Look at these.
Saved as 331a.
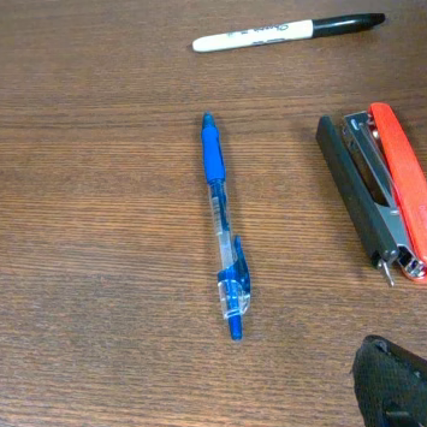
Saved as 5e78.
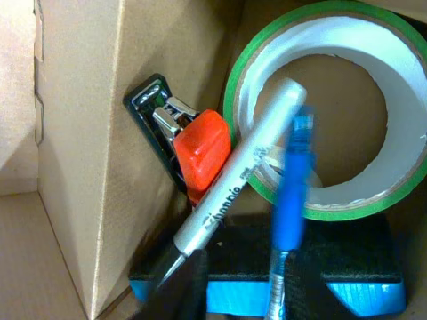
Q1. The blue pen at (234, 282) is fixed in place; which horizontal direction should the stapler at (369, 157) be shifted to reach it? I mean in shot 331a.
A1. left

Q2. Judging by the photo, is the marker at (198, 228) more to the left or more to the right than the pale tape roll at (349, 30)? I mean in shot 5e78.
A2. left

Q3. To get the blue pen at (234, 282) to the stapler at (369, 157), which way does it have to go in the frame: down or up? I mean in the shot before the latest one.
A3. up

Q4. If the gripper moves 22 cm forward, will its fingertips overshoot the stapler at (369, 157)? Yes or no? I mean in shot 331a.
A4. yes

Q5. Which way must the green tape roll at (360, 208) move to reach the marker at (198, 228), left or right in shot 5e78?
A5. left

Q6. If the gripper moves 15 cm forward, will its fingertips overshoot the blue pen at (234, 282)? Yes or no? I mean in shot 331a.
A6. yes

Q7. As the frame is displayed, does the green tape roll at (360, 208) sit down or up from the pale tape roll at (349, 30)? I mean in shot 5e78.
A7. down

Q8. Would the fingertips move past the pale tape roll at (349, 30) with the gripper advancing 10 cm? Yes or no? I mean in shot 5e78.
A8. yes

